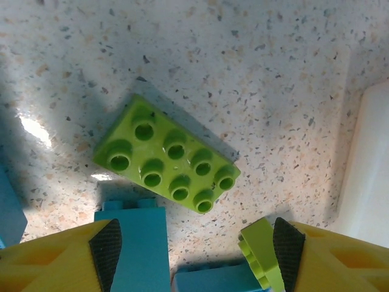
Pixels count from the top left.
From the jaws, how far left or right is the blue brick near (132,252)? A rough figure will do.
Should be 0.03 m to the left.

